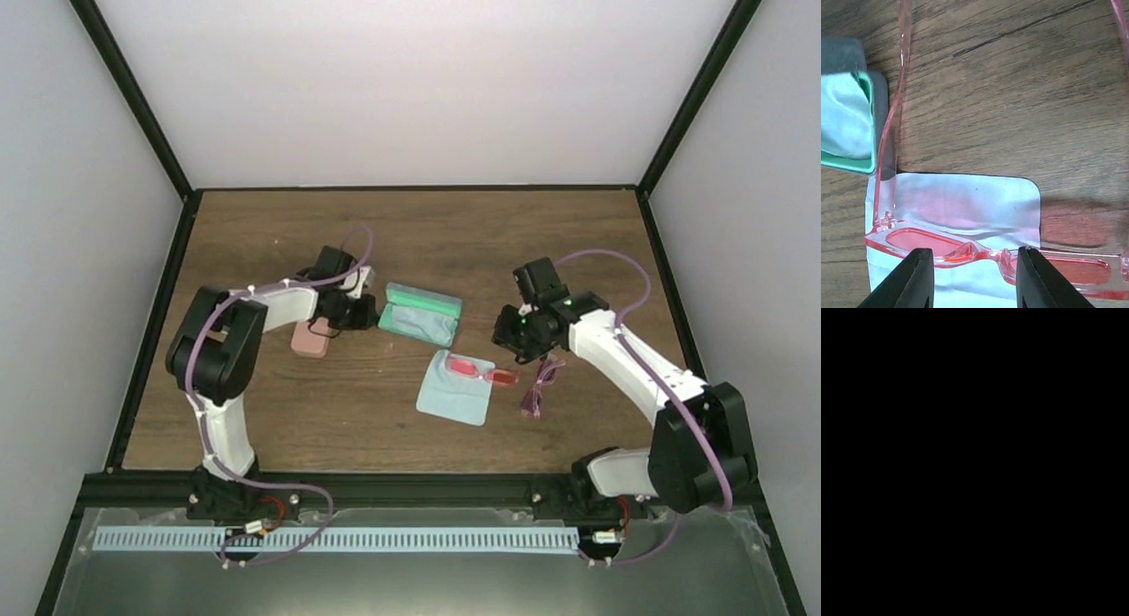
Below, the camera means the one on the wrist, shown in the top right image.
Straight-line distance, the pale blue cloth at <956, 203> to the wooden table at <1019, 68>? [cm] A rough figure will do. I get 9 centimetres.
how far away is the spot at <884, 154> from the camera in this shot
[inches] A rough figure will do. The depth is 8 inches.
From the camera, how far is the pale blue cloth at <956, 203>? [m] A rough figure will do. Approximately 0.20 metres.
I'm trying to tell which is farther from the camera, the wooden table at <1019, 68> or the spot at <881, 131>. The spot at <881, 131>, it's more distant.
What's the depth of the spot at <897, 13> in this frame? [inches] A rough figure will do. Depth: 7 inches.
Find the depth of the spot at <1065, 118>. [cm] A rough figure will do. Somewhere near 16 centimetres.
